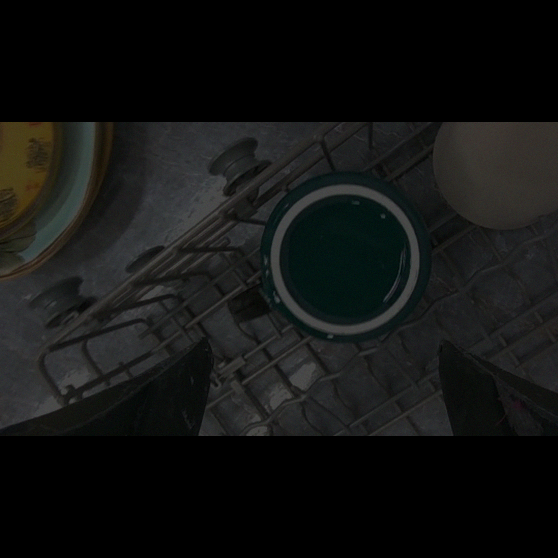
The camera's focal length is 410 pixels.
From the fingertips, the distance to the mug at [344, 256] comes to 0.057 m.
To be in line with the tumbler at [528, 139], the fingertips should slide 0.080 m right.
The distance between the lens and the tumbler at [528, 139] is 0.157 m.
